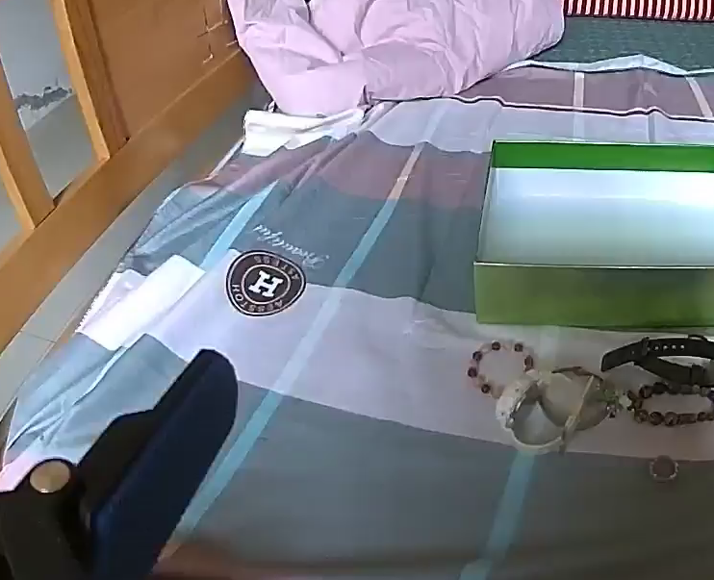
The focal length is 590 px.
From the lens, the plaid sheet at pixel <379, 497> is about 41.3 cm away.
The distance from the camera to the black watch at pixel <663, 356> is 45.3 cm.
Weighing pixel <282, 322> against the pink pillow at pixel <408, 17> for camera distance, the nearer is pixel <282, 322>.
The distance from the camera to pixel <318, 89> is 78.4 cm.
